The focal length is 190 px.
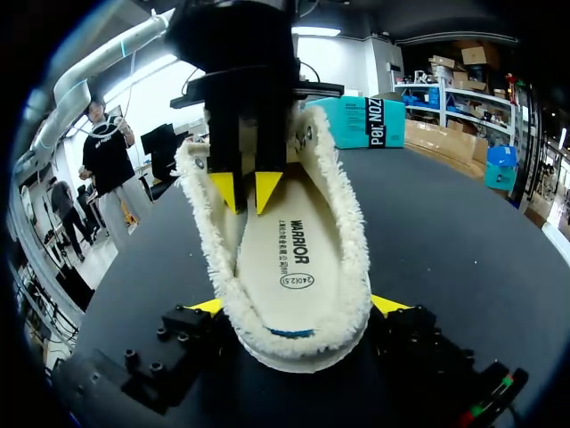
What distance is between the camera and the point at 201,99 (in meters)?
0.099

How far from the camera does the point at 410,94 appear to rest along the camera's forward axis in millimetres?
2336

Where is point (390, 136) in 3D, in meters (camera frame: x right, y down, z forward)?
(0.270, -0.261, 0.447)

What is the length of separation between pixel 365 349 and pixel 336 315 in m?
0.041

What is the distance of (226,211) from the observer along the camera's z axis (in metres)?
0.138

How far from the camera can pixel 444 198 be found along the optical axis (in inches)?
8.09

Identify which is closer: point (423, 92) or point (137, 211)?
point (137, 211)

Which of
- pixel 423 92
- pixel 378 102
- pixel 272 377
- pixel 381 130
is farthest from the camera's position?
pixel 423 92

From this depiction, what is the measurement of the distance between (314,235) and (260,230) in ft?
0.123

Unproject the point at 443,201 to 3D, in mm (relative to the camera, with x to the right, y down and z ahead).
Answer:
(201, -35, 198)

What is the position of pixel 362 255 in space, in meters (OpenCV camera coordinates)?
(0.028, 0.012, 0.076)

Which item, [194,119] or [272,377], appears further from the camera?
[194,119]

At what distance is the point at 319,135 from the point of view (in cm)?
10.1

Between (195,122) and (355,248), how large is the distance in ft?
11.670

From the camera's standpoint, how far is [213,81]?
0.293ft

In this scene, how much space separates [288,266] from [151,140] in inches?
111.25

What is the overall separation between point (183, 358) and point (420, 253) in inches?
6.76

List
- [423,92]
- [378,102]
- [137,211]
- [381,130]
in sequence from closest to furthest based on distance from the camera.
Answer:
1. [378,102]
2. [381,130]
3. [137,211]
4. [423,92]

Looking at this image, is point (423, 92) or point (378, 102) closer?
point (378, 102)

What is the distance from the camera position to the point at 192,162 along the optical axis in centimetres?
10.8

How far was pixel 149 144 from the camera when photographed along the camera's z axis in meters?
1.768

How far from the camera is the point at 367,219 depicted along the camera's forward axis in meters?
0.182

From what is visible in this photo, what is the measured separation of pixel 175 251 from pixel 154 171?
234.3 cm
